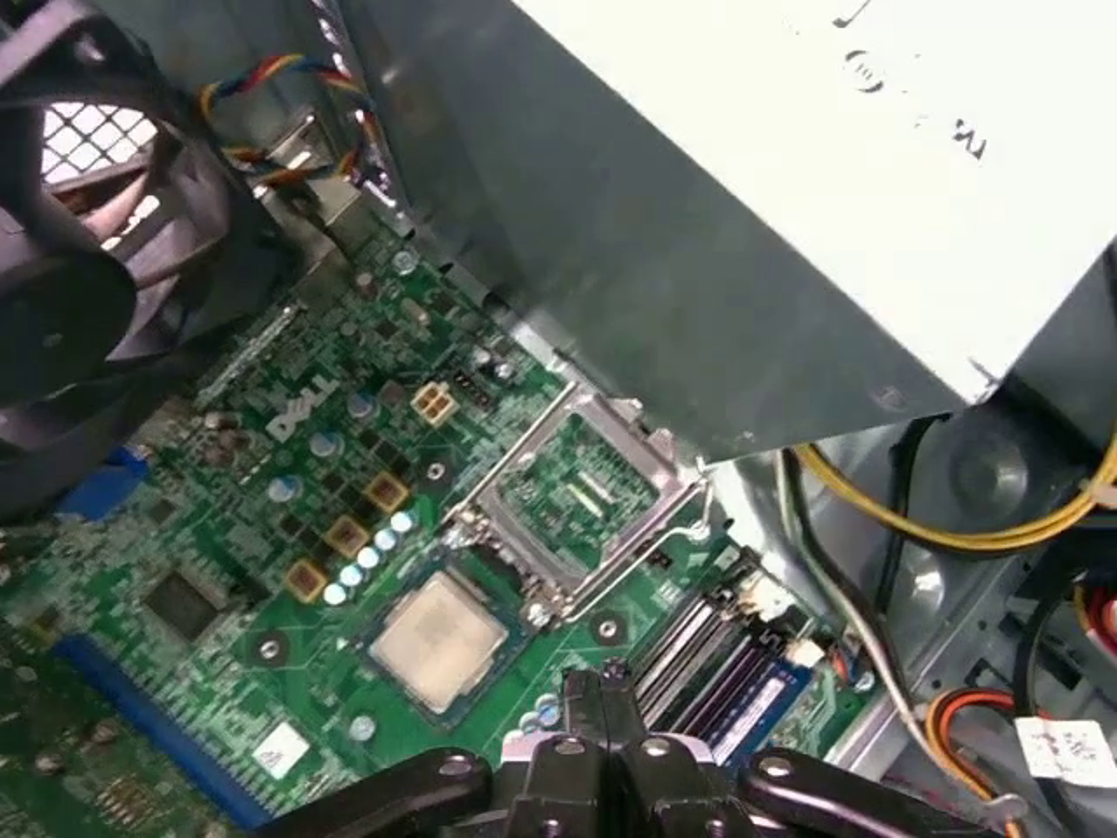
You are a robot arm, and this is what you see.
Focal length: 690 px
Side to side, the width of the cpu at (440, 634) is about three centimetres.
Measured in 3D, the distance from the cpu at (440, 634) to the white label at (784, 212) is sixteen centimetres.
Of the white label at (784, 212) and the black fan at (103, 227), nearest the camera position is the white label.
